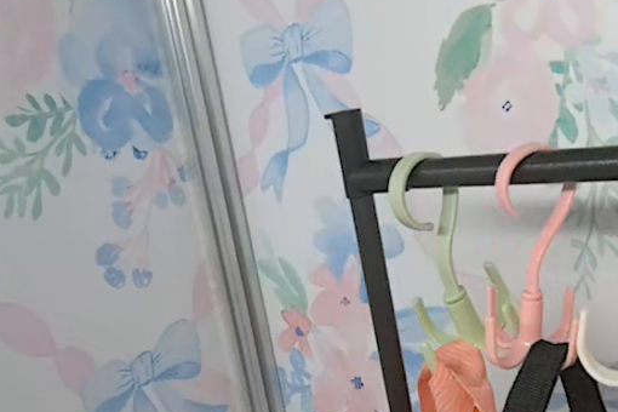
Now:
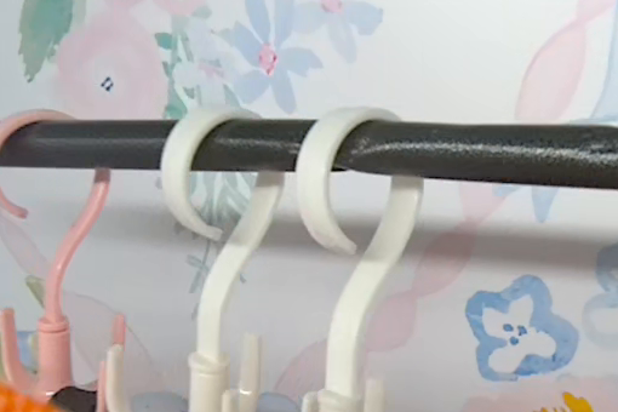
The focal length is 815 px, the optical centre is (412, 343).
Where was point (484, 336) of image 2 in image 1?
out of view
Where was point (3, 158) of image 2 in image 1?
[512, 180]
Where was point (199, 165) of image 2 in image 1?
out of view
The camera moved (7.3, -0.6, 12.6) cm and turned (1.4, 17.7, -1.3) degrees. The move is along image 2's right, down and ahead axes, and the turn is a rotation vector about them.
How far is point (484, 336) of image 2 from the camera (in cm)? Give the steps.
In image 1: out of view, so can't triangulate
Estimated depth ≈ 46.6 cm
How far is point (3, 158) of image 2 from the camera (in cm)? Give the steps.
In image 1: (512, 180)
Lens distortion: small, but non-square pixels can throw off triangulation
Estimated depth ≈ 30.0 cm
